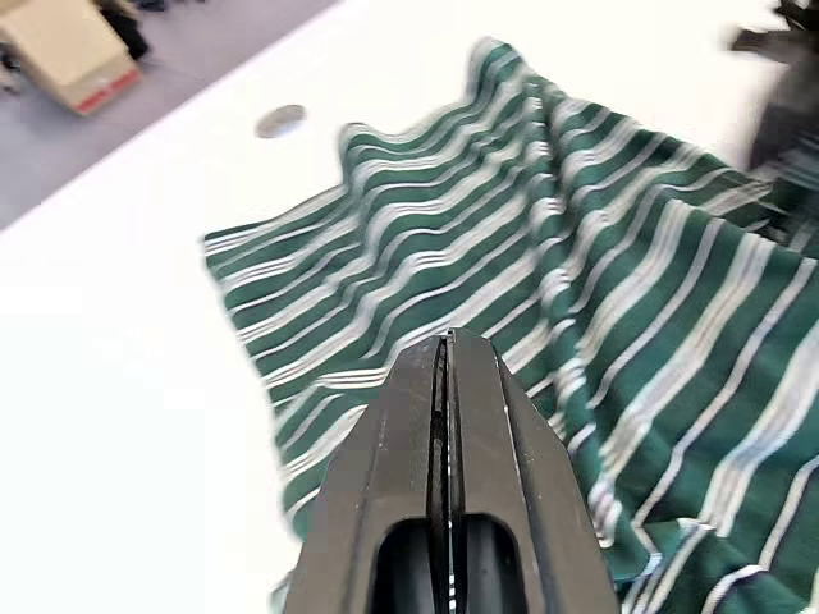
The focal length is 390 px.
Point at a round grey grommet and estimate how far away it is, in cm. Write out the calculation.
Location: (279, 122)
Edges: (253, 132), (306, 111)
Size in pixels = sqrt((306 - 253)^2 + (132 - 111)^2) = 57 px
True size: about 5.7 cm
Depth = focal length * true size / size in pixels = 390 * 5.7 / 57 = 39.0 cm
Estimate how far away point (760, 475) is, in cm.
16.0
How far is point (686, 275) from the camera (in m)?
0.202
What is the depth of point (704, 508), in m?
0.157
